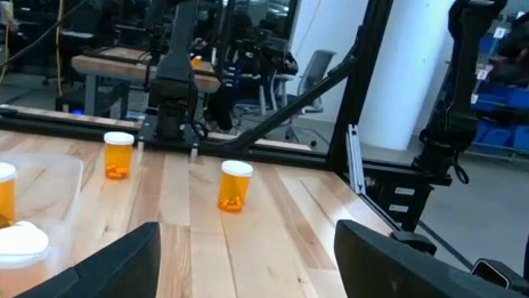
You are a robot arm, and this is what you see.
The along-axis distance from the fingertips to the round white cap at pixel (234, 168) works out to 0.414 metres.
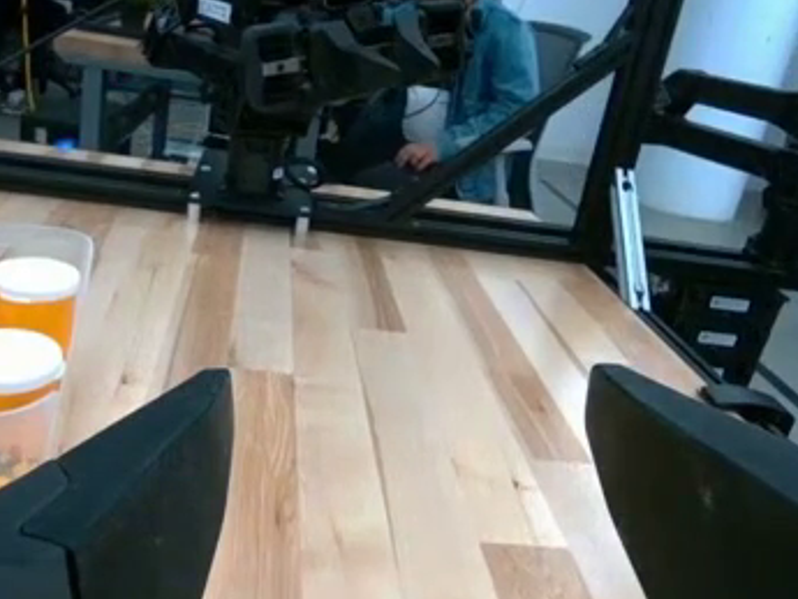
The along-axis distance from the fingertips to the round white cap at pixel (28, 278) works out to 0.225 metres.
